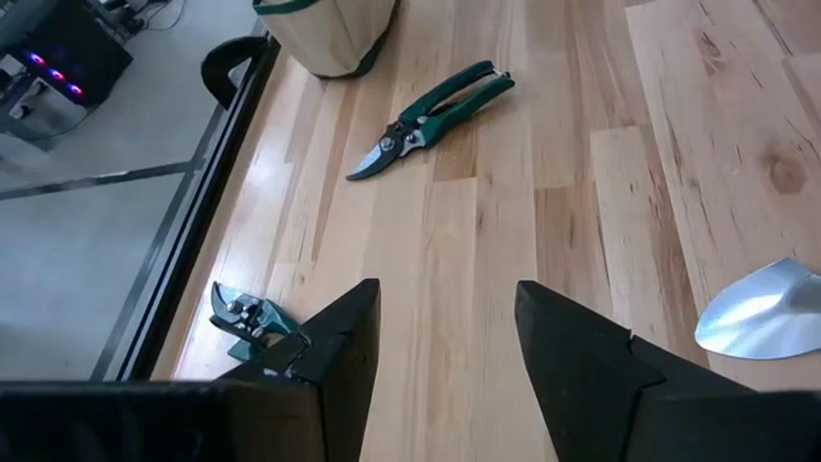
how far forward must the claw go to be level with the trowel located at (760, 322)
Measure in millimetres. ~97 mm.
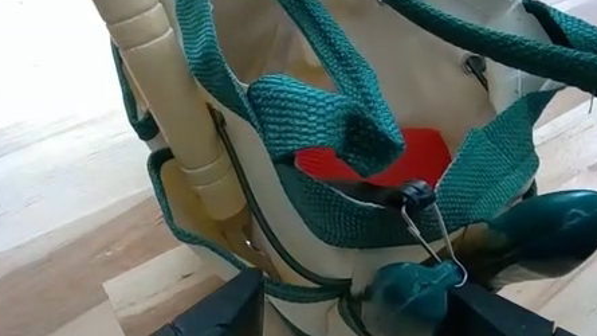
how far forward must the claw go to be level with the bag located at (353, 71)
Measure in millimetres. ~18 mm.
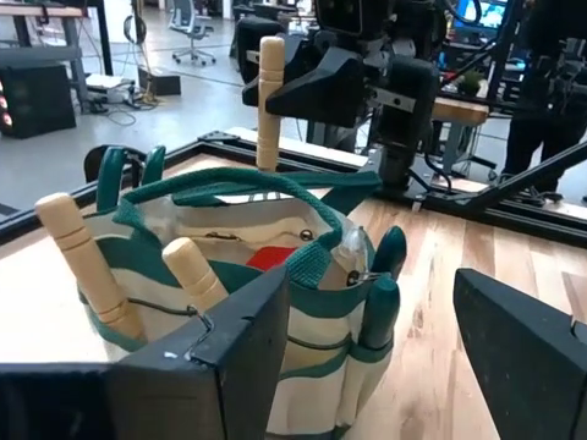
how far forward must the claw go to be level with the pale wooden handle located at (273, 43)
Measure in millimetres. ~189 mm.
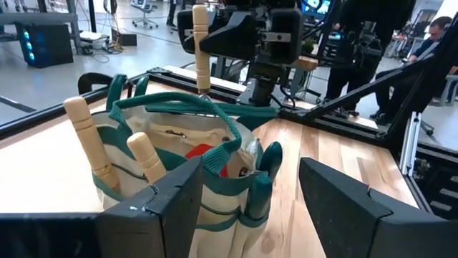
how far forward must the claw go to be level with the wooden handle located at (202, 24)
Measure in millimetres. ~187 mm.
